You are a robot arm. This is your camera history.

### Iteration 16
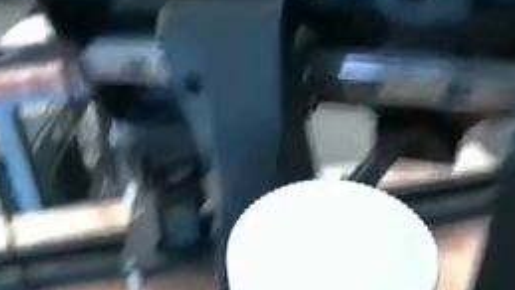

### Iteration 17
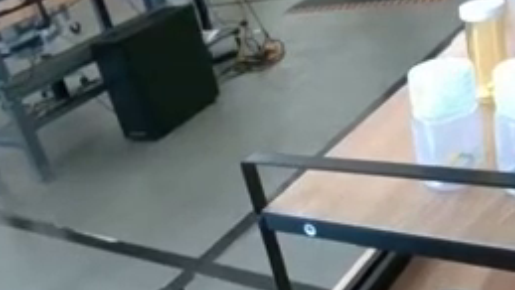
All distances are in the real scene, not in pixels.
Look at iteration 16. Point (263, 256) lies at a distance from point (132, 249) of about 56.7 centimeters.
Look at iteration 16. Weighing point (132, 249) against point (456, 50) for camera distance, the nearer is point (456, 50).
